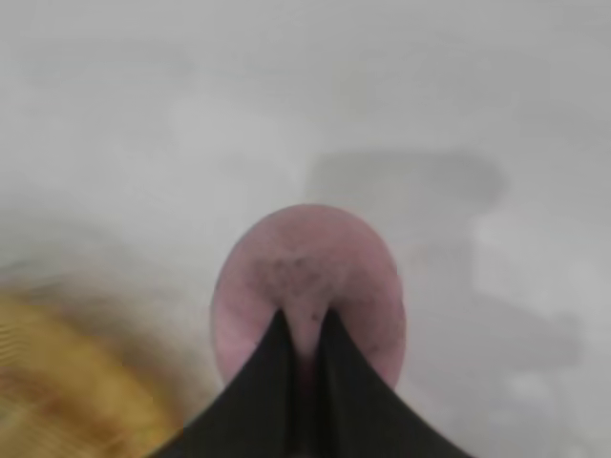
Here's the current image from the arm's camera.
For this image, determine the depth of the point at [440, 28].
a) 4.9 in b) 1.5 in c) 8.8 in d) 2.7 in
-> c
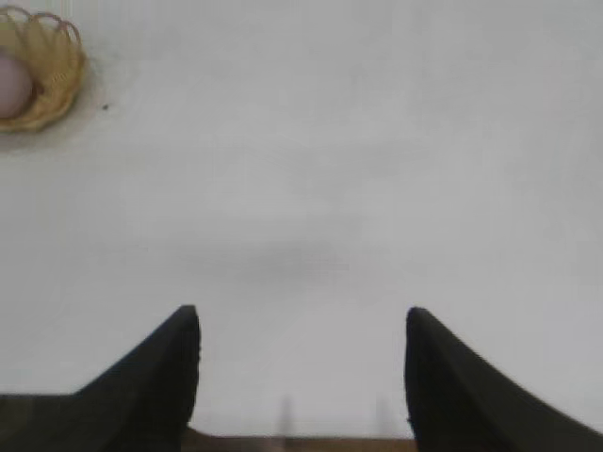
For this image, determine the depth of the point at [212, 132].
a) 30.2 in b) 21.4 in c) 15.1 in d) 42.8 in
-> c
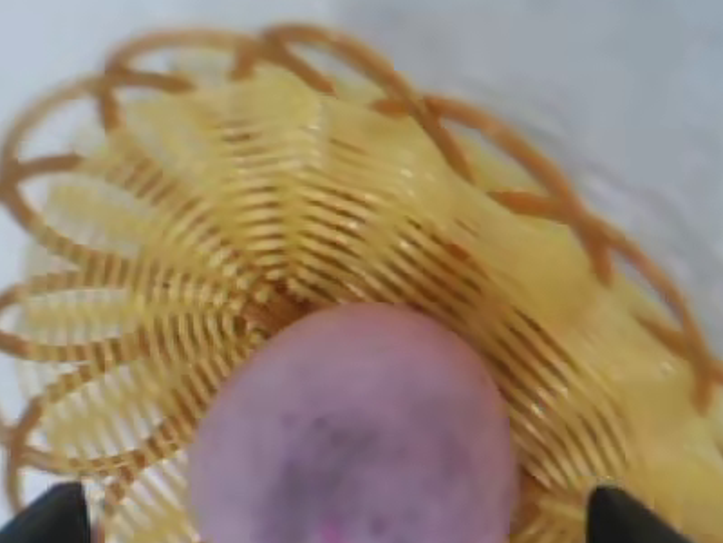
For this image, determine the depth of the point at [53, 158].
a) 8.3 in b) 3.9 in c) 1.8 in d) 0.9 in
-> a
